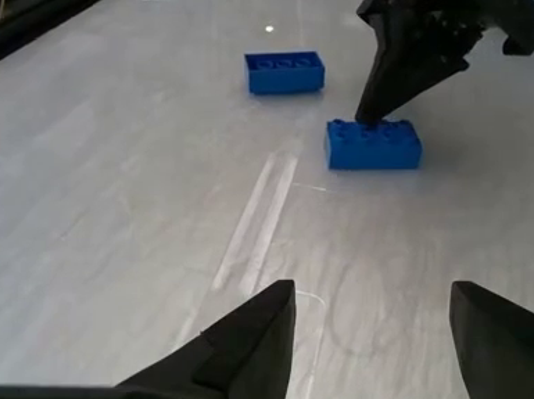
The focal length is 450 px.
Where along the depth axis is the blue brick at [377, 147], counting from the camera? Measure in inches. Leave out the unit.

12.2

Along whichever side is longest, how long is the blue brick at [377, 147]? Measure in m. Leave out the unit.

0.067

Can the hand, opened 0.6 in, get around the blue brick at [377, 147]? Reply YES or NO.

NO.

